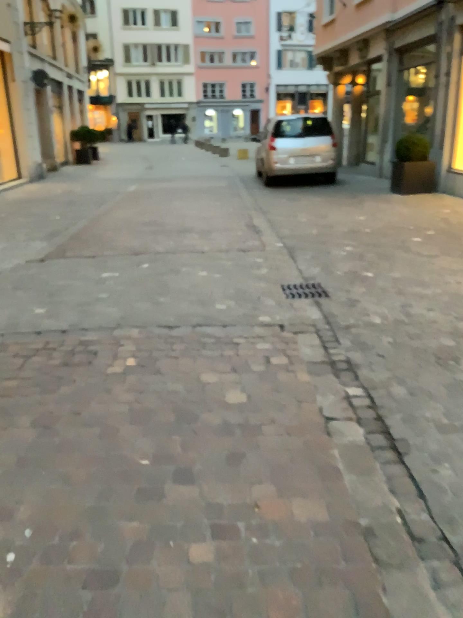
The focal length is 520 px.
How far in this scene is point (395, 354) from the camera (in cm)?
309

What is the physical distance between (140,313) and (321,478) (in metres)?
2.22

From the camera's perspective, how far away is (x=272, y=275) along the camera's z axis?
482 centimetres

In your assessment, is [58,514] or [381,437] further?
[381,437]

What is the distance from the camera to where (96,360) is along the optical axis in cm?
313

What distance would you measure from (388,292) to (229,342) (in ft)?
5.29

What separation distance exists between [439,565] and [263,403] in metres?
1.14

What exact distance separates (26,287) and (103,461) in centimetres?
301

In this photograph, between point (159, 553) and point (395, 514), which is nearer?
point (159, 553)

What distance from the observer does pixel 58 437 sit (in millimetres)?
2344

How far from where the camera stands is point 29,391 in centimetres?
277

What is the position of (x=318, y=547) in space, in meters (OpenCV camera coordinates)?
(0.29, 0.81, 1.70)

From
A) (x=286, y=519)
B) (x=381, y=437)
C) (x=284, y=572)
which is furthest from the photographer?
(x=381, y=437)

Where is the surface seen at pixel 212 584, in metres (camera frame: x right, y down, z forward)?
(-0.06, 0.85, 1.56)

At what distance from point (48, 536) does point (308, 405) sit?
1.33 m

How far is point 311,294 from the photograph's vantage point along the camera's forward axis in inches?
168

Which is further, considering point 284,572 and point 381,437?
point 381,437

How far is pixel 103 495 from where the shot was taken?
6.44ft

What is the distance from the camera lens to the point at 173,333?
3.50 m

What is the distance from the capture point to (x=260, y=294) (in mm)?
4293

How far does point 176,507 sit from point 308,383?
114 centimetres

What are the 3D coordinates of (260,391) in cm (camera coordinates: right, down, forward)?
(16, 47, 272)

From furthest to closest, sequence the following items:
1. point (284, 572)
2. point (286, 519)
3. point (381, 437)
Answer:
point (381, 437), point (286, 519), point (284, 572)
